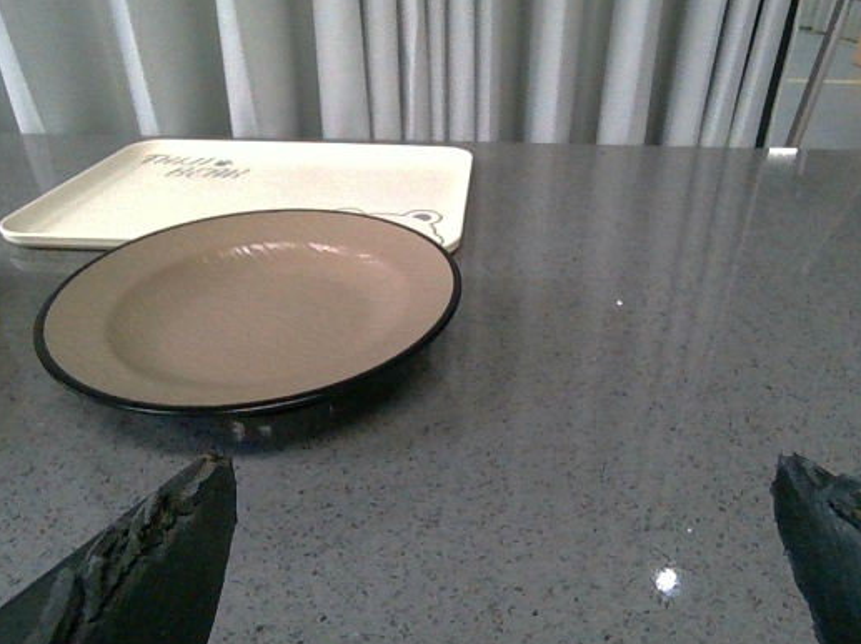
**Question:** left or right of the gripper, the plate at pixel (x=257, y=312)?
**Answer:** Left.

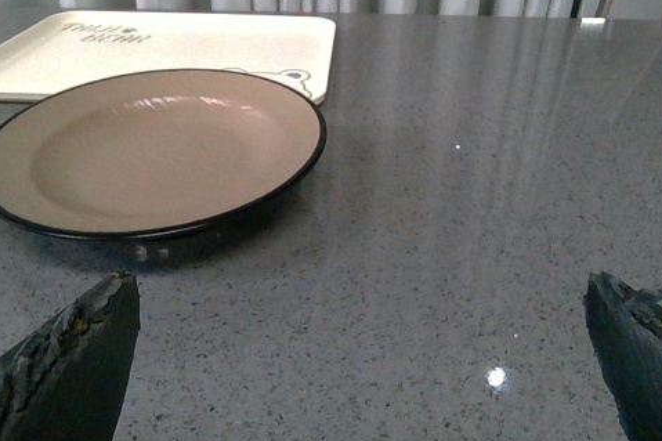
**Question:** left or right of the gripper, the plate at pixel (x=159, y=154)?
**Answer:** Left.

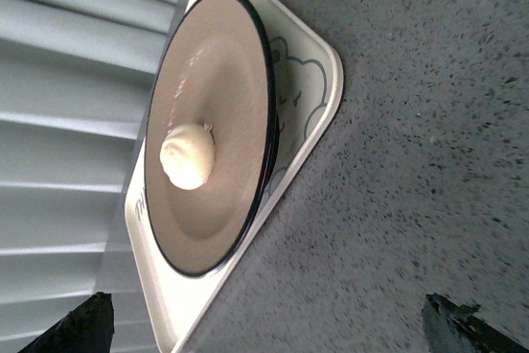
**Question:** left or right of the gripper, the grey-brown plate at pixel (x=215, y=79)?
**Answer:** Left.

